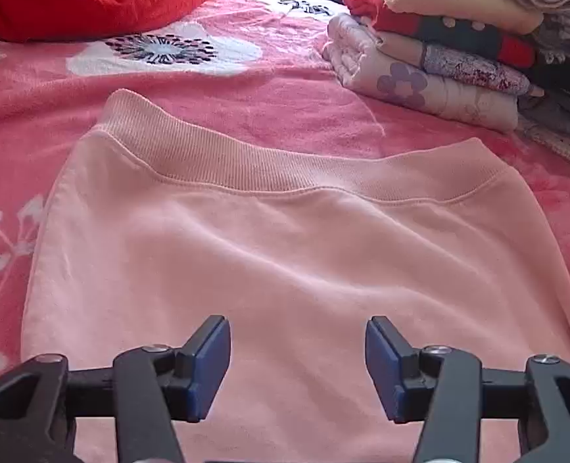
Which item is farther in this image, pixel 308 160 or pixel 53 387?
pixel 308 160

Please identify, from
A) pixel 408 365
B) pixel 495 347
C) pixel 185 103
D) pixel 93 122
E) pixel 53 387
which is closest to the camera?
pixel 53 387

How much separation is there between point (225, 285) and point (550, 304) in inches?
8.05

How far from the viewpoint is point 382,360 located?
0.115 m

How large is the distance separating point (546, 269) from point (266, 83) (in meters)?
0.284

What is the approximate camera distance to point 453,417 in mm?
73

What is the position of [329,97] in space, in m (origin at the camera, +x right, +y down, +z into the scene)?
(0.040, -0.124, 0.439)

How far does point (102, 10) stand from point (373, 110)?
0.918 feet

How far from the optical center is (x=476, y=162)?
1.095ft

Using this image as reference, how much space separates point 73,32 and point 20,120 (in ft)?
0.581

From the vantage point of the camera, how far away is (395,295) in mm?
249

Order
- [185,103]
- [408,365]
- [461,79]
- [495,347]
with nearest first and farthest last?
[408,365]
[495,347]
[185,103]
[461,79]

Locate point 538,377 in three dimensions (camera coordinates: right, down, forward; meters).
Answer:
(0.049, 0.029, 0.084)

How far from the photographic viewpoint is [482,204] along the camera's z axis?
1.072 feet

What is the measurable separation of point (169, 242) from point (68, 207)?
0.054 metres

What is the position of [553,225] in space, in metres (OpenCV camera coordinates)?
(0.222, -0.003, 0.363)

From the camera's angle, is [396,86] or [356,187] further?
[396,86]

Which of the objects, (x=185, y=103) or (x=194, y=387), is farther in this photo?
(x=185, y=103)

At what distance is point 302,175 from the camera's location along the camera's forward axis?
30.5 cm

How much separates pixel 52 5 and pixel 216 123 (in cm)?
21.4

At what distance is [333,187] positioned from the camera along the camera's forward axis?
30.3 centimetres

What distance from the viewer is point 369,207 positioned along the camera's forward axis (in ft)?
0.949

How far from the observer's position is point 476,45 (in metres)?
0.450
